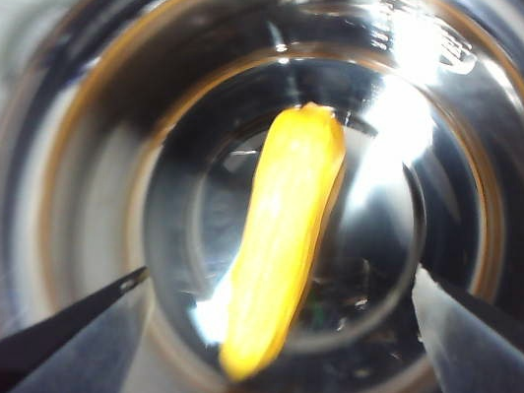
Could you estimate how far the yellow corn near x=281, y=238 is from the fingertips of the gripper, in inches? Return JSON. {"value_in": 2.5}
